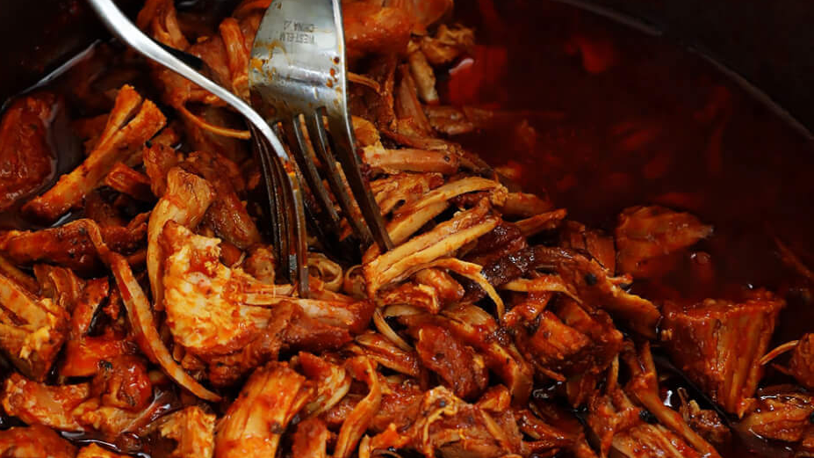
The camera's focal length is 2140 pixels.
(1) Need depth of the pulled pork chunk at 243,312 from the camera.
A. 20 centimetres B. 43 centimetres C. 90 centimetres D. 9 centimetres
Solution: B
(2) Give the depth of point 493,227 relative to the camera.
A. 23 centimetres B. 89 centimetres C. 176 centimetres D. 45 centimetres
Solution: D
(3) please estimate depth for point 24,51
A. 48 centimetres B. 84 centimetres C. 145 centimetres
Solution: A
(4) Tell me the distance from the viewpoint to point 796,261.
A. 31 centimetres B. 47 centimetres
Solution: B
(5) At what distance from the camera does point 285,66 appear?
A. 45 centimetres B. 68 centimetres C. 19 centimetres D. 30 centimetres
Solution: A
(6) What's the straight distance from the pulled pork chunk at 243,312 over to point 285,66?
A. 6 centimetres B. 9 centimetres
Solution: A
